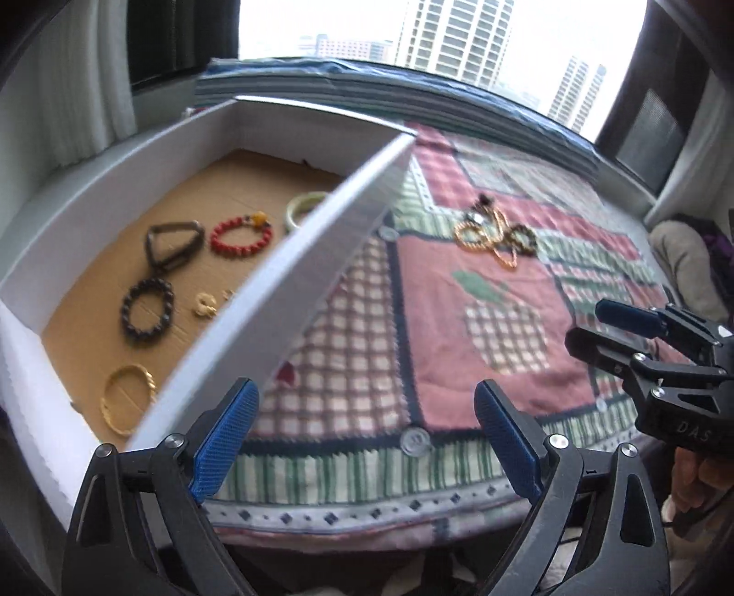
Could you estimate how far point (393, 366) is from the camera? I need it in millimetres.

Depth: 239mm.

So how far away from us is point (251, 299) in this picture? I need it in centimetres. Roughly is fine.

It's 14cm away.

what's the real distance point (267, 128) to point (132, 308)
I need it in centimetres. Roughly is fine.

I'd say 33cm.

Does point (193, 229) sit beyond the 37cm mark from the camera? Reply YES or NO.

NO

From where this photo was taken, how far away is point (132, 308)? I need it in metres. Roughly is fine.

Maybe 0.22m.

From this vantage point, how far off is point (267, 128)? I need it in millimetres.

372mm, roughly.

